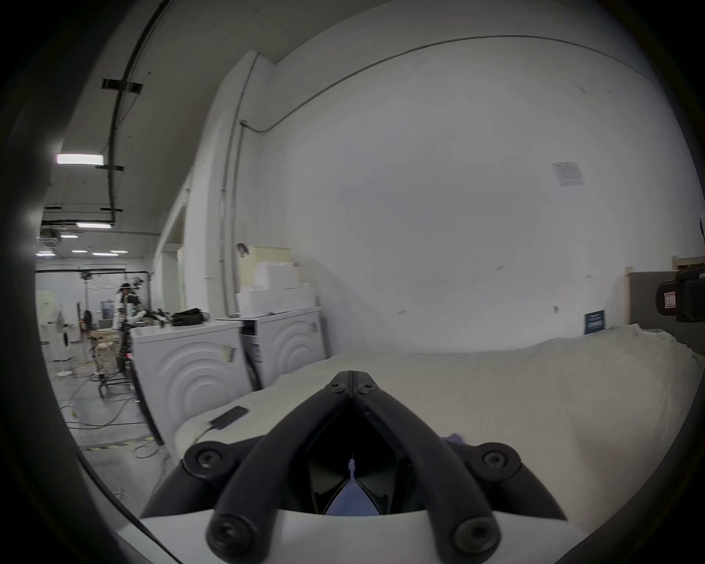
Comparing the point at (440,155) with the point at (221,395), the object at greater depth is the point at (440,155).
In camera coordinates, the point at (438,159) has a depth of 114.7cm.
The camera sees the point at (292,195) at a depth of 183.4cm.
